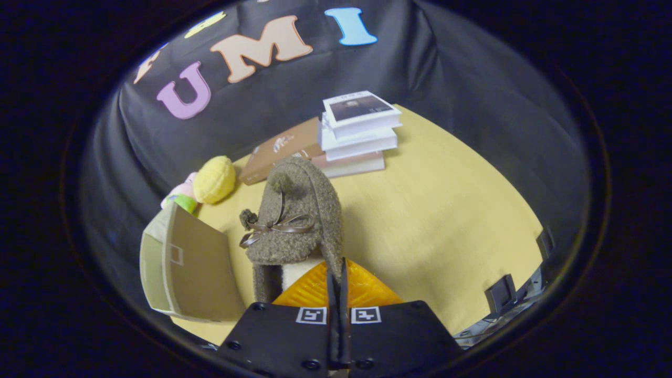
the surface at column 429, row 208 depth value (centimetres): 28.9
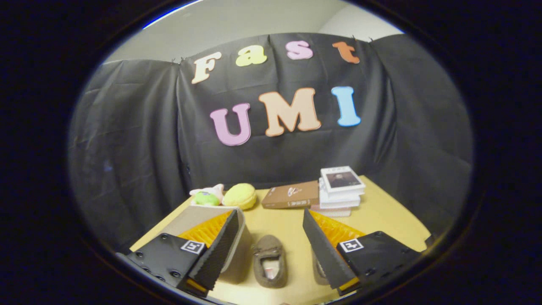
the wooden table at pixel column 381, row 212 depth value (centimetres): 40.9
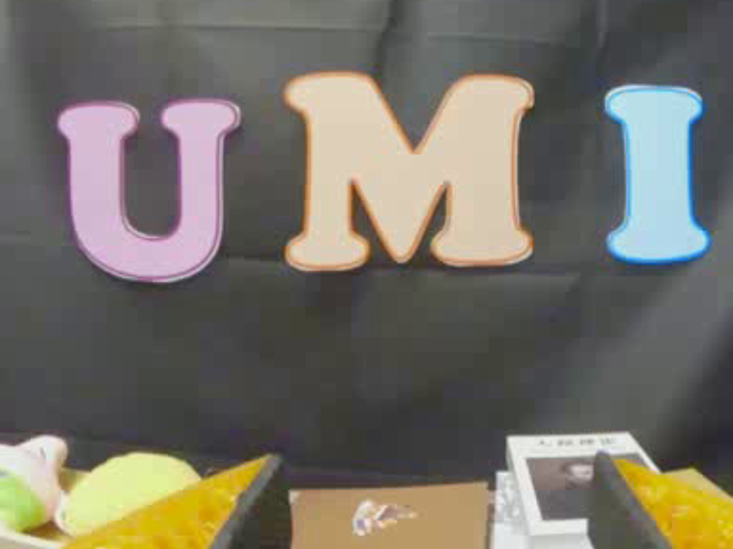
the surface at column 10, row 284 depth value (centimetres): 98.6
